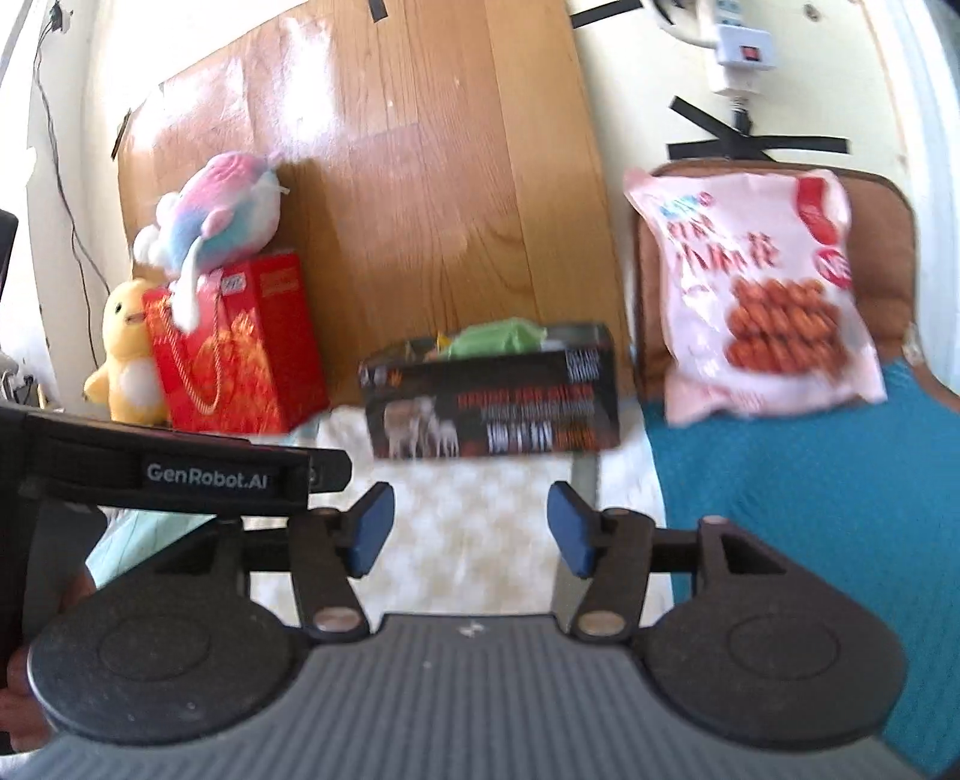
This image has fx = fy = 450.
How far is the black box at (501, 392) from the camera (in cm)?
37.5
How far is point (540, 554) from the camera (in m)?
0.226
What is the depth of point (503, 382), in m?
0.350
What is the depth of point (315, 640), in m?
0.052
